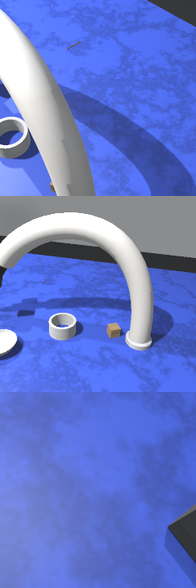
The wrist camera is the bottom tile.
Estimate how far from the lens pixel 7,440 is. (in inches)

8.3 in

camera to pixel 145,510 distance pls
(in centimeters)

22.7 cm

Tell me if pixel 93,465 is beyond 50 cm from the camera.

no

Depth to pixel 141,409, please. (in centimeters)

25.7 cm

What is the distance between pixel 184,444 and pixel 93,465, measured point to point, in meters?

0.068 m

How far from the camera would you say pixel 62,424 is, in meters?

0.229 m

